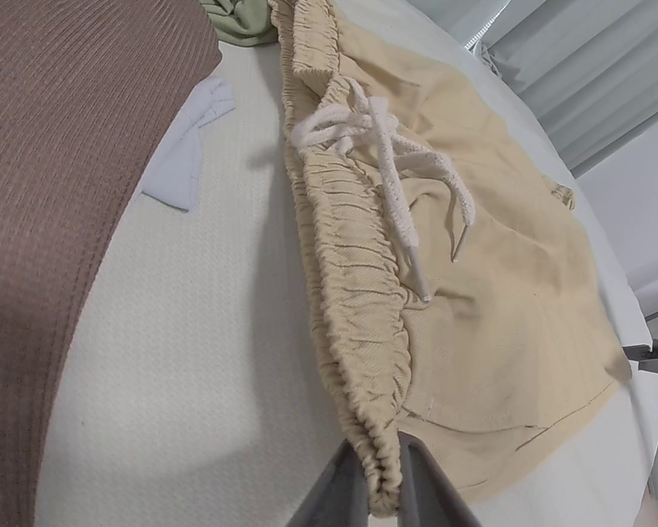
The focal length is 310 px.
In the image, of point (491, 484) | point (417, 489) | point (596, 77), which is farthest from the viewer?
point (596, 77)

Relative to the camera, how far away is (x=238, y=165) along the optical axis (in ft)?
0.442

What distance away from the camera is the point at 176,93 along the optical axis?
104mm

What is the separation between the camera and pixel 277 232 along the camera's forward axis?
12.7cm

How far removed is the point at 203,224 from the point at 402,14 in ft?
2.441

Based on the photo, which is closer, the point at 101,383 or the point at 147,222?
the point at 101,383

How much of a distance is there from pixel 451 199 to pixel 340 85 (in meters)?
0.078

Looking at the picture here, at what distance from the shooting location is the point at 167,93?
10.0 cm

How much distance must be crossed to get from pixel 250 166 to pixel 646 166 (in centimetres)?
240.1

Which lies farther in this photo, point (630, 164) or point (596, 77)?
point (630, 164)

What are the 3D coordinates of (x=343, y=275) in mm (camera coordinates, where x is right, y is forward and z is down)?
(5, 97, 4)

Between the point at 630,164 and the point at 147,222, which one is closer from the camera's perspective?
the point at 147,222

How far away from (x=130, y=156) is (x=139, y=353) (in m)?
0.058

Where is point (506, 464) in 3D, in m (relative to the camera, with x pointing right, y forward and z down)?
(0.087, 0.122, 0.103)

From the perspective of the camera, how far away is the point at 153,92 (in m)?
0.095

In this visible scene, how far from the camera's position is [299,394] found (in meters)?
0.097

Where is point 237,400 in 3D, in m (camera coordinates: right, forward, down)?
(-0.028, 0.087, 0.040)

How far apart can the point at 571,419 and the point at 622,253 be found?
7.090 ft

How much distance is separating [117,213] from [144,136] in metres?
0.028

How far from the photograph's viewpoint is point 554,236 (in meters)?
0.215

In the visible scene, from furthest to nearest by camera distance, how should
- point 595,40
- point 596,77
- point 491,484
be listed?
point 596,77 > point 595,40 > point 491,484

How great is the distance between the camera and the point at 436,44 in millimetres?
596

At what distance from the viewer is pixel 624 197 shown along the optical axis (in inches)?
56.45
